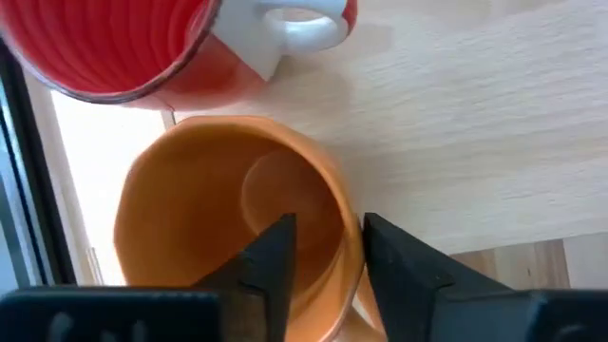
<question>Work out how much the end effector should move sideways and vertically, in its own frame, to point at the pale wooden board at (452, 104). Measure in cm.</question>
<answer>Go 7.1 cm right and 3.3 cm up.</answer>
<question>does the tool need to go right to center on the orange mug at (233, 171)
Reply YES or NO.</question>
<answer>NO</answer>
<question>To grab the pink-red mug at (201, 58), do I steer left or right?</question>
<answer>Pretty sure it's left.</answer>
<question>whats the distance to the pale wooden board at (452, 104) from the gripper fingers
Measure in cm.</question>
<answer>11.1 cm from the fingertips.</answer>
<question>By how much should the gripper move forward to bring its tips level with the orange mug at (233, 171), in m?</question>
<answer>0.057 m.</answer>
